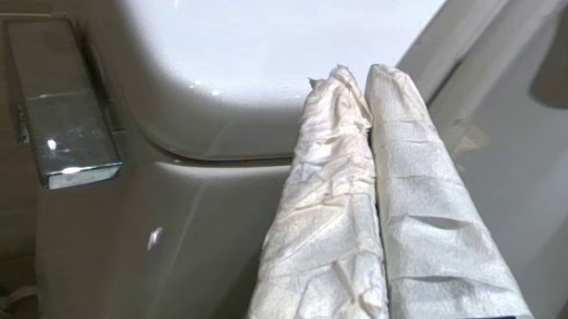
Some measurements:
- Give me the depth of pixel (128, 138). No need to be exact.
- 8 inches
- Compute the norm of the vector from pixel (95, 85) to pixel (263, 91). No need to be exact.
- 3 inches
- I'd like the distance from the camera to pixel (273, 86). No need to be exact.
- 7 inches
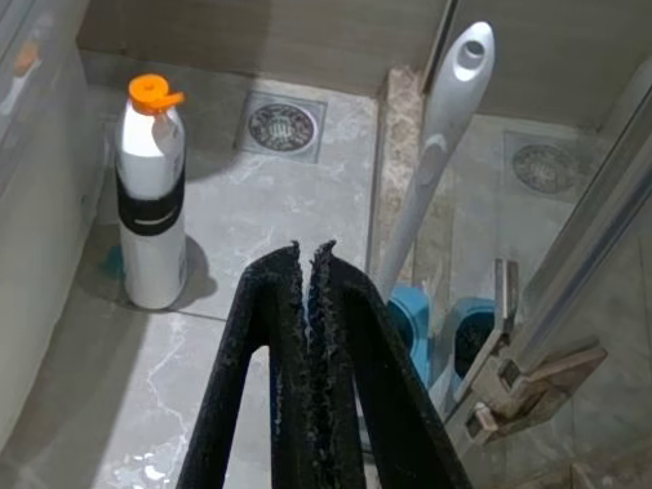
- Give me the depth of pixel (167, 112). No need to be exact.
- 26 inches
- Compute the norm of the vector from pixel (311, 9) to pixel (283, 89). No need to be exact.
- 4 inches
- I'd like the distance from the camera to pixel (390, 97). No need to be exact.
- 41 inches
